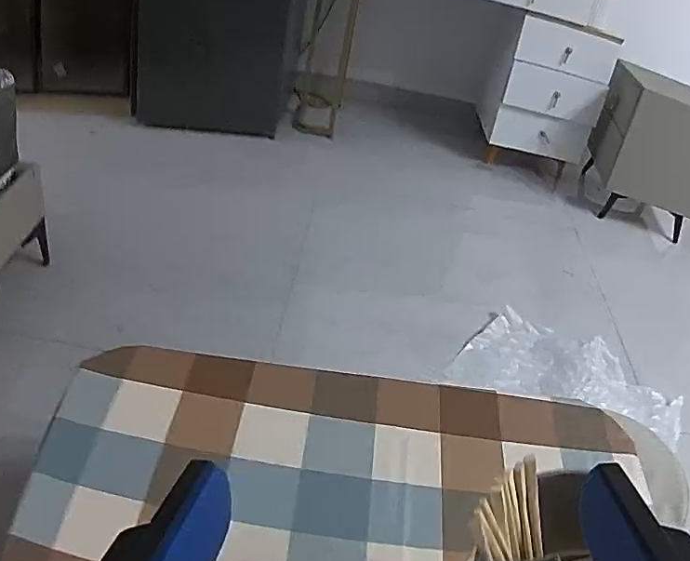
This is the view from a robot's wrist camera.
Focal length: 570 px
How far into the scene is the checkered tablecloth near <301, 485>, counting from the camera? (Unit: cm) 46.3cm
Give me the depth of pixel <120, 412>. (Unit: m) 0.495m
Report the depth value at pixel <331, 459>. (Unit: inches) 19.3in
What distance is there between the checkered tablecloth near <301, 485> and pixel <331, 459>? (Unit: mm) 39mm
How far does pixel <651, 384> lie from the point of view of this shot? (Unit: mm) 1138mm
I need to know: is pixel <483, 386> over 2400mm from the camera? no
